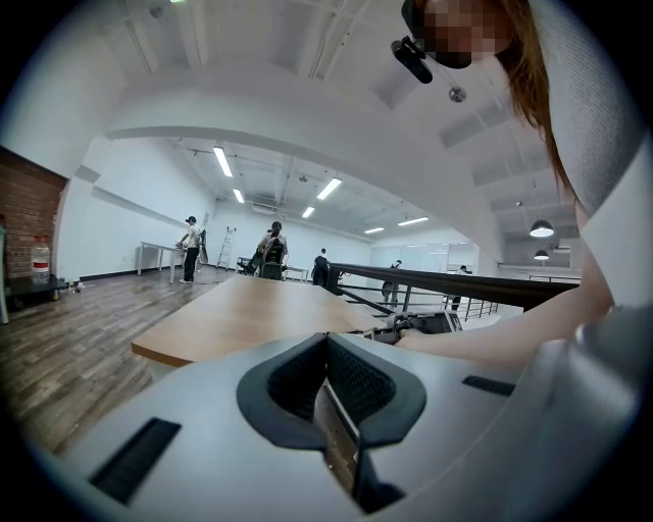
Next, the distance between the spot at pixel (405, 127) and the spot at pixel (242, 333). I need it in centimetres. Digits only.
339
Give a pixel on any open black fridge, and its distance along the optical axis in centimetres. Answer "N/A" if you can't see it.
N/A
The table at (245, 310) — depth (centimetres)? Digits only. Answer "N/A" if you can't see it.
54
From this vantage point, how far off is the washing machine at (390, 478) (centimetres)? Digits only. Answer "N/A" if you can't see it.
N/A
